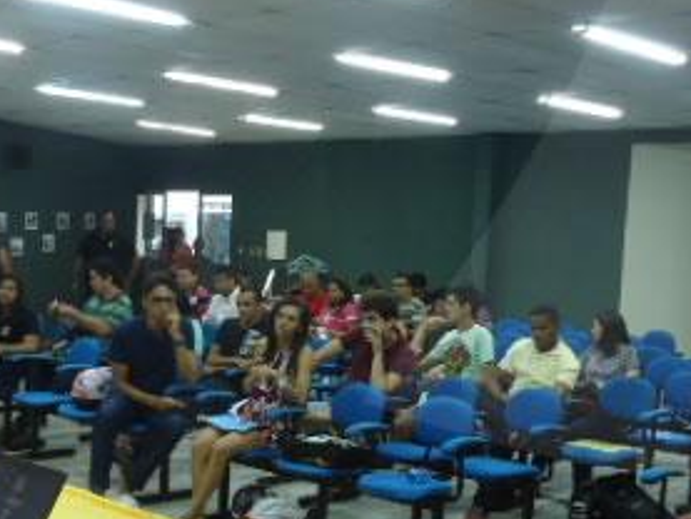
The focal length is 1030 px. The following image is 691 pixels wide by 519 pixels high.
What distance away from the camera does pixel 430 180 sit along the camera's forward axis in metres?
13.8

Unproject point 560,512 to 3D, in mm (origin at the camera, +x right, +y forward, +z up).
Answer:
(1286, 6273, -1531)

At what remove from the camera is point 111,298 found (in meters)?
7.57

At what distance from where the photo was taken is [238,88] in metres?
10.1

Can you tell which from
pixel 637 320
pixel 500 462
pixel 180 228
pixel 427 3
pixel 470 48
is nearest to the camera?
pixel 500 462

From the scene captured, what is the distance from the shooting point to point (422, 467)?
5.56 meters

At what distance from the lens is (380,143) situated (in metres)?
14.3

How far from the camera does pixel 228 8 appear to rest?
6550 mm

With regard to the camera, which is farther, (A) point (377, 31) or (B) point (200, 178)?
(B) point (200, 178)

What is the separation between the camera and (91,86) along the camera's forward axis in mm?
10092

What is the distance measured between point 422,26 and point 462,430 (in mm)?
2851

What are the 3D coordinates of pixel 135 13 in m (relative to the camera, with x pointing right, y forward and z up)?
(-1.38, 6.78, 1.61)

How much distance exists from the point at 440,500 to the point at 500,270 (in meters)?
9.00

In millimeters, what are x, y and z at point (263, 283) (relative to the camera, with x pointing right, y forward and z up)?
(-1225, 15178, -354)

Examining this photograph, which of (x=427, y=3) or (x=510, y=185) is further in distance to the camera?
(x=510, y=185)

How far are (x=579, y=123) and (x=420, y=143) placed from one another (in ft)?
7.85

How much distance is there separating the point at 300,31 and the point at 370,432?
3.11m

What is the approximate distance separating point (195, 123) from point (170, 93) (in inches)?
110

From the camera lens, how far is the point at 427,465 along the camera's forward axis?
5.57 metres

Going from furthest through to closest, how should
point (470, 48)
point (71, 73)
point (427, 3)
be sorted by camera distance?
point (71, 73)
point (470, 48)
point (427, 3)

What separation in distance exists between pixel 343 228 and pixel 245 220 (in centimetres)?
176

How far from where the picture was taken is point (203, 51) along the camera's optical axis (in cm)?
804

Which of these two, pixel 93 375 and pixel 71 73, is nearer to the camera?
pixel 93 375
